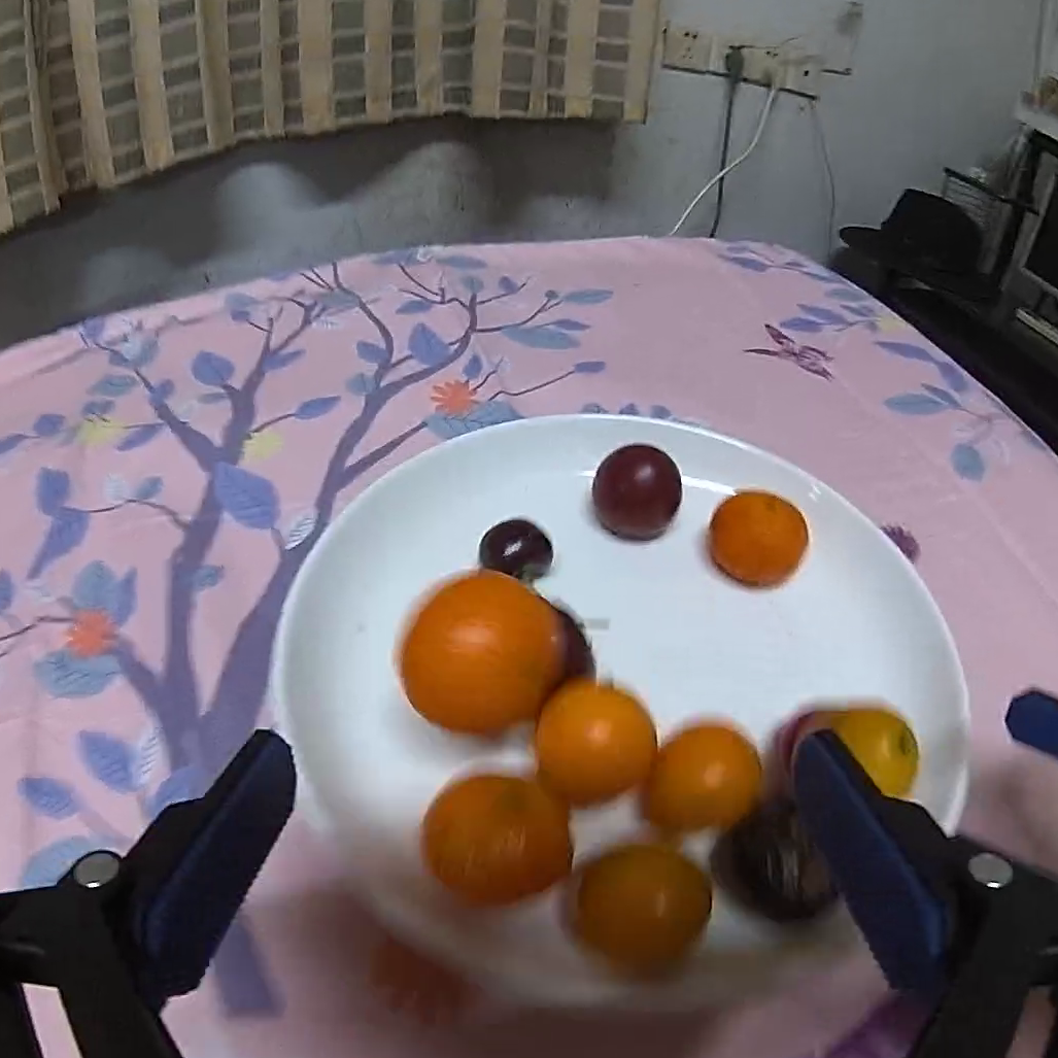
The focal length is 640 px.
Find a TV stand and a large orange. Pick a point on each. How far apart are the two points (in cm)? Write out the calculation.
TV stand: pixel (1001, 347), depth ≈ 82.5 cm
Large orange: pixel (482, 650), depth ≈ 17.4 cm
Offset in the image plane ≈ 89.0 cm
Depth offset = 82.5 − 17.4 = 65.1 cm
Total distance = √(offset in the image plane² + depth offset²) = √(89.0² + 65.1²) = 110.3 cm
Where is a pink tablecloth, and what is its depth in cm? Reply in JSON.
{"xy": [37, 609], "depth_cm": 23.0}
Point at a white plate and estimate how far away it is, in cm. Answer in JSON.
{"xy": [861, 609], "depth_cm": 25.0}
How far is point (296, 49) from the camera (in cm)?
53.1
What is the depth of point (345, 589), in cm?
23.0
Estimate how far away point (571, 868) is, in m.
0.164
